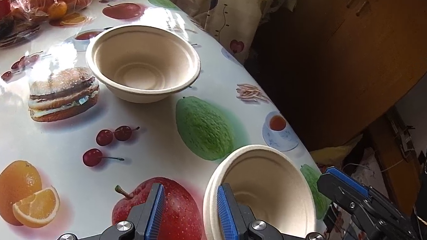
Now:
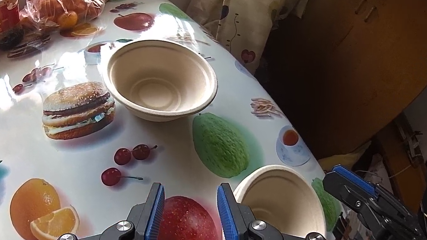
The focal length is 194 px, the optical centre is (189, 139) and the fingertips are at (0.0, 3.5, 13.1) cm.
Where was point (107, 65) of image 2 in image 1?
[92, 48]
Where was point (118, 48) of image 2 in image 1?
[104, 33]
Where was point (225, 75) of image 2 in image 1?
[211, 61]
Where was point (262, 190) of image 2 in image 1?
[245, 172]
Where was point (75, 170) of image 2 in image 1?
[58, 151]
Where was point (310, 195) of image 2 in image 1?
[298, 179]
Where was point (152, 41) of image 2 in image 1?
[137, 27]
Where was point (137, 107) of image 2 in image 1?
[120, 87]
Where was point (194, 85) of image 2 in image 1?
[178, 68]
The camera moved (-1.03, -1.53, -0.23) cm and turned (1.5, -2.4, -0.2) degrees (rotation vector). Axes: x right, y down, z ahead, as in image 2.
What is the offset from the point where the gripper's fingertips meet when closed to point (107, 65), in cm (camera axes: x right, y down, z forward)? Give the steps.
Same point in image 1: (92, 48)
Lens distortion: too large to triangulate
Depth by eye: about 18.5 cm
Right of the camera: about -8.8 cm
Down from the camera: about -8.0 cm
Offset = (right, down, depth) - fingertips = (-8.8, -8.0, 18.5) - (0.0, 3.5, 13.1) = (-8.8, -11.5, 5.4) cm
Is that point where the fingertips would close? no
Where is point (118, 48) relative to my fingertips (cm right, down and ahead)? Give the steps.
Same point in image 1: (104, 33)
Lens distortion: too large to triangulate
Depth by eye: about 20.3 cm
Right of the camera: about -8.4 cm
Down from the camera: about -10.8 cm
Offset = (right, down, depth) - fingertips = (-8.4, -10.8, 20.3) - (0.0, 3.5, 13.1) = (-8.4, -14.3, 7.2) cm
Is that point where the fingertips would close? no
